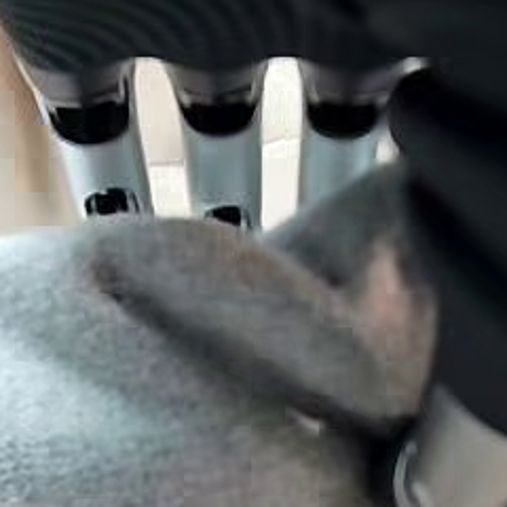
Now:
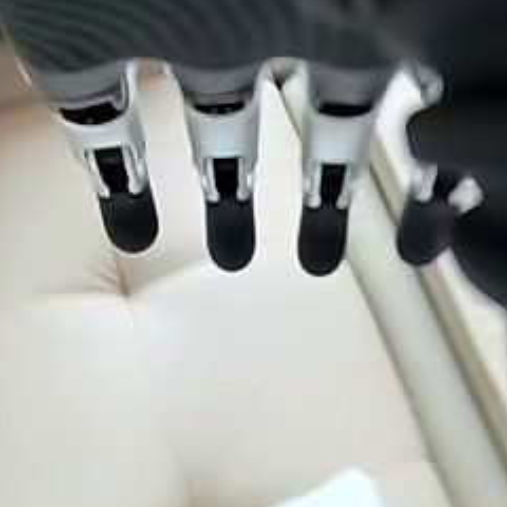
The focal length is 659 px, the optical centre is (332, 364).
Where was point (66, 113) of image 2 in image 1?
on the gripper
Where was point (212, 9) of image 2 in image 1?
on the gripper
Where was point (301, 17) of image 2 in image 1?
on the gripper
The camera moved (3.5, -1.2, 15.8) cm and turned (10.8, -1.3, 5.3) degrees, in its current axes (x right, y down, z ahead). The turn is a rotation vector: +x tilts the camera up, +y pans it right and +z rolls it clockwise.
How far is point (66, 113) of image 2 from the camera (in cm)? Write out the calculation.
In image 1: it moves with the camera, so can't triangulate
Depth ≈ 11.1 cm
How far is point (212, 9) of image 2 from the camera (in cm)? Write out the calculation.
In image 1: it moves with the camera, so can't triangulate
Depth ≈ 6.9 cm
